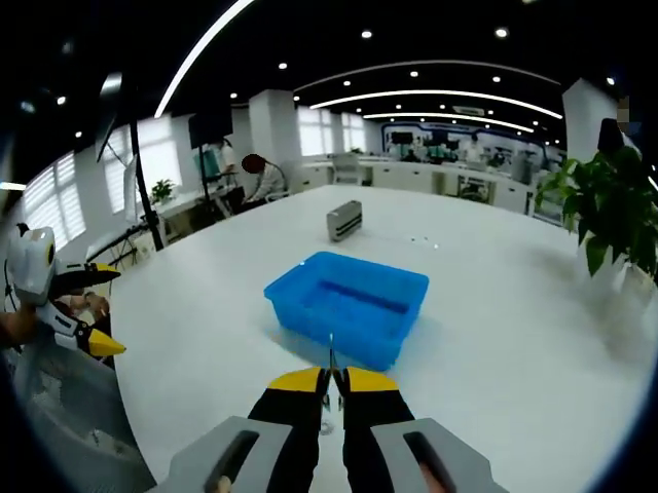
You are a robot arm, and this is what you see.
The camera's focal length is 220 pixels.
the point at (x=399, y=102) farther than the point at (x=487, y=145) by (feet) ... 2.5
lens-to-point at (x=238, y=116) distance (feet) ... 12.4
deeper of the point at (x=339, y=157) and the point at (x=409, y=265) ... point at (x=339, y=157)
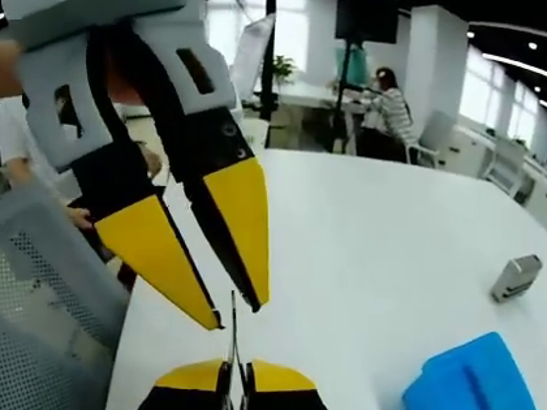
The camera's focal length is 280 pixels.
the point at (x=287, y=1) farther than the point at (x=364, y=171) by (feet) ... 9.4
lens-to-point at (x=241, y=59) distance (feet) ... 2.6
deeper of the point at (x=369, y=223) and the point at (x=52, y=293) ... point at (x=369, y=223)
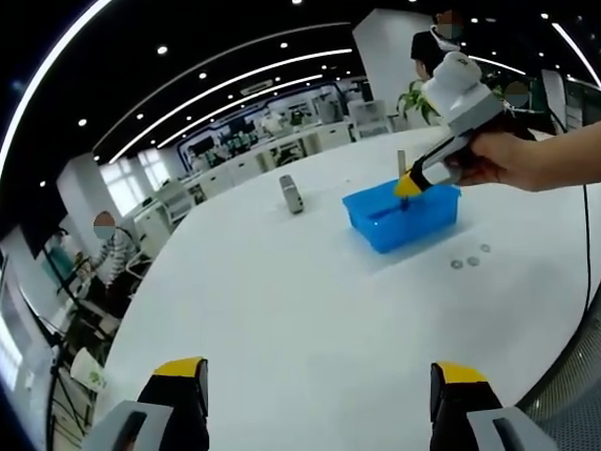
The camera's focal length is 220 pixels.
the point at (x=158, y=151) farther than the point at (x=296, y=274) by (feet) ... 15.3
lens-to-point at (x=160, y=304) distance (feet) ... 1.3
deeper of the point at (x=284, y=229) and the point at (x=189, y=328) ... point at (x=284, y=229)
